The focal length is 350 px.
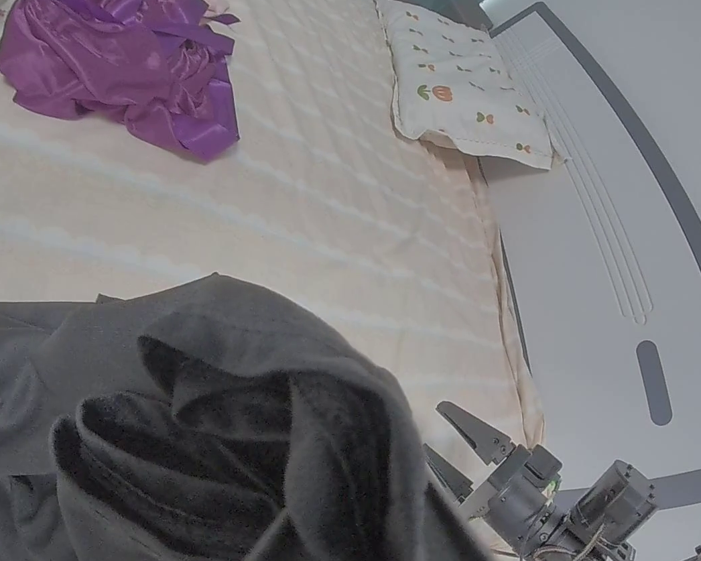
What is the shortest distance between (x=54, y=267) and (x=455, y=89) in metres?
0.79

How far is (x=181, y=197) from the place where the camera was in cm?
30.7

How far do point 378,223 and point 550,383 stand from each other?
478 millimetres

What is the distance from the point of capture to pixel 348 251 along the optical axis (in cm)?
44.5

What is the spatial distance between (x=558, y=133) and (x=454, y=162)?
0.30m

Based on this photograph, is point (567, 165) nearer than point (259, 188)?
No

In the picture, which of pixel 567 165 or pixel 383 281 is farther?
pixel 567 165

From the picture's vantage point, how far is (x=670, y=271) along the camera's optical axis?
50.1 centimetres

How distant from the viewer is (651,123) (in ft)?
1.93

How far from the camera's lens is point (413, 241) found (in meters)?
0.56

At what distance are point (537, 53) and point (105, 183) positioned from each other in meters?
1.19

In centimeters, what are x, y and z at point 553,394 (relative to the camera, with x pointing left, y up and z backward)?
(-40.3, -23.0, -61.0)

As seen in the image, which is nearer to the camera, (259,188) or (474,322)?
(259,188)

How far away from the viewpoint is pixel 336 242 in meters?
0.44

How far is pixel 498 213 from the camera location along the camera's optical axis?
0.84m

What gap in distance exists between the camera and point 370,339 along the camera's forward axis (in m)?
0.42

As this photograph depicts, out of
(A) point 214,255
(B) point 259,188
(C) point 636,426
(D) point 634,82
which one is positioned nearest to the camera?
(A) point 214,255

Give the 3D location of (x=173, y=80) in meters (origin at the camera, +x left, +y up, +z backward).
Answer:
(0.183, 0.204, -0.305)

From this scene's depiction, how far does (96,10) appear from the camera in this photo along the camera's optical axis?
0.22 metres

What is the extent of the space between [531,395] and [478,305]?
21.4 centimetres

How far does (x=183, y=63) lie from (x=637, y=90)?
97.3 centimetres

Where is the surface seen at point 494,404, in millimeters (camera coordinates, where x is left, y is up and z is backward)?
(-254, -221, -566)

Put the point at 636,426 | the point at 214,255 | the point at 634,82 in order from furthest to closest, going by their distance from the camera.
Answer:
the point at 634,82 → the point at 636,426 → the point at 214,255
